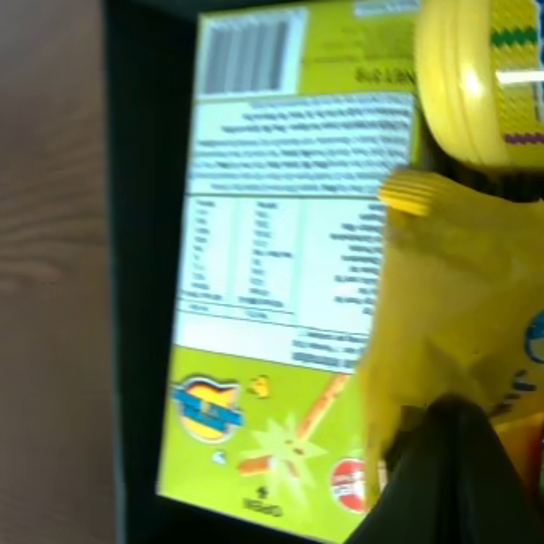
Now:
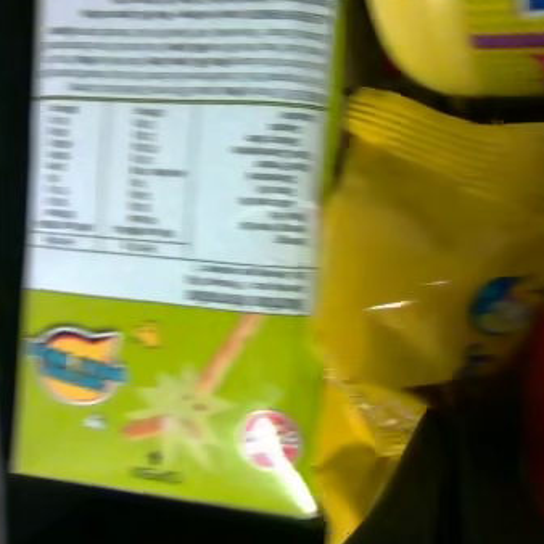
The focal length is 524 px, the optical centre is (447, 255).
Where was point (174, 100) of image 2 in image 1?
[286, 195]
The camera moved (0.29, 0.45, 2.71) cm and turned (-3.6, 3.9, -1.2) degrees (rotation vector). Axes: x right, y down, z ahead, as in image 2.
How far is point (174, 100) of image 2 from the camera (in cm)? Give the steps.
Same point in image 1: (286, 195)
Lens distortion: small
With the camera's turn undone = (286, 195) rotated by (3.6, -3.9, 1.2) degrees = (246, 156)
Shift in x = 246 - 174 = 72 px
Pixels from centre = 246 - 447 = -201 px
Depth = (focal length · move right - pixels from centre · move ahead) / shift = (524 · 0.29 - (-201) · 2.71) / 72 = (151.96 - (-544.71)) / 72 = 696.67 / 72 = 9.7 cm
